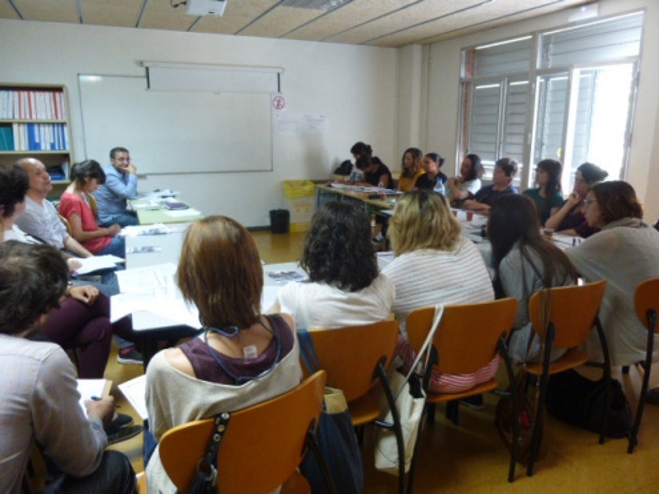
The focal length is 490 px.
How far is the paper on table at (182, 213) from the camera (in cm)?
410.7
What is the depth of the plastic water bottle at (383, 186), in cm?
547.7
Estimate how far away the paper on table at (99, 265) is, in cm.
290.4
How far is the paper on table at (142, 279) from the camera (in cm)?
230.3
